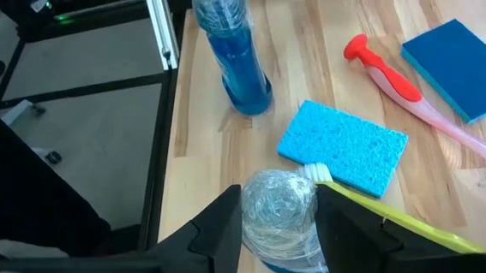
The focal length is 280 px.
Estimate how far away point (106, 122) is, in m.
1.380
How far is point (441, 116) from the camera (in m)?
0.253
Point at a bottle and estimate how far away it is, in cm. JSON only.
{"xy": [221, 14], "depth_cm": 20.2}
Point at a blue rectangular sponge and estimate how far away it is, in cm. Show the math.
Position in the image: (332, 138)
Endpoints: (290, 123), (395, 168)
Size in the image = sqrt((395 - 290)^2 + (168 - 123)^2) = 114 px
Physical size: about 10.3 cm
Depth = focal length * physical size / size in the image = 280 * 10.3 / 114 = 25.3 cm
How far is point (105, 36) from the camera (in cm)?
167.5
